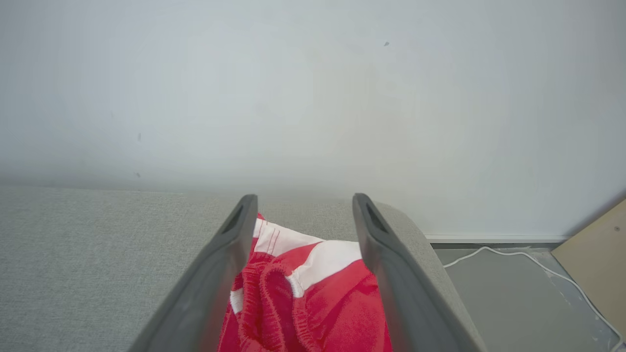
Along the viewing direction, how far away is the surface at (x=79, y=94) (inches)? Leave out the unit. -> 13.4
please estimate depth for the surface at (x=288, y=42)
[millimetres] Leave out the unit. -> 352
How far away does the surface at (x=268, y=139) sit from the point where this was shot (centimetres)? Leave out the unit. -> 46.9
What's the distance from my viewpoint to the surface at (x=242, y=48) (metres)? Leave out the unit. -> 0.345
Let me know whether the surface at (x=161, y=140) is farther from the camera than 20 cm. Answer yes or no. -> yes
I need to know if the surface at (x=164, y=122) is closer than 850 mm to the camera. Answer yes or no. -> yes
